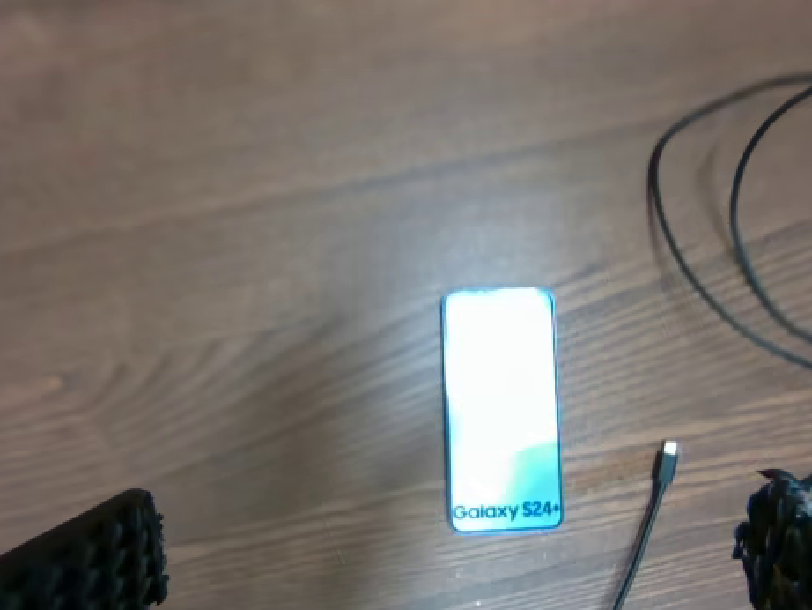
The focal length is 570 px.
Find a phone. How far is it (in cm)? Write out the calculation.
Pixel: (499, 319)
Opposite edges: (498, 288), (506, 529)
Apparent size = √((506 − 498)² + (529 − 288)²) = 241 px
Real size ≈ 15.9 cm
Distance = focal length × real size / apparent size = 570 × 15.9 / 241 = 37.6 cm
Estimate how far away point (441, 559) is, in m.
0.38
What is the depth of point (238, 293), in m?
0.38
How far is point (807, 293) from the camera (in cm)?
41.3
